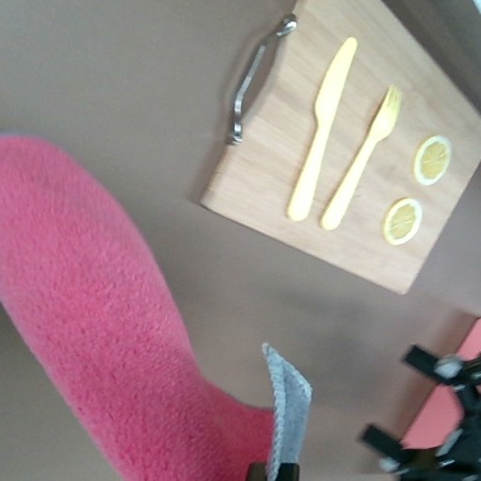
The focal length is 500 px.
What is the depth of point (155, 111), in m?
0.392
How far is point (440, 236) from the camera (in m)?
0.697
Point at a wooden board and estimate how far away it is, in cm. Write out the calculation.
Position in the image: (255, 175)
Opposite edges: (306, 251), (412, 36)
Size in the image = √((412 − 306)² + (251 − 36)²) = 240 px
Physical size ≈ 24.5 cm
Depth = focal length × physical size ÷ size in the image = 500 × 24.5 ÷ 240 = 51.0 cm
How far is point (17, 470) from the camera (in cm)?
46.4
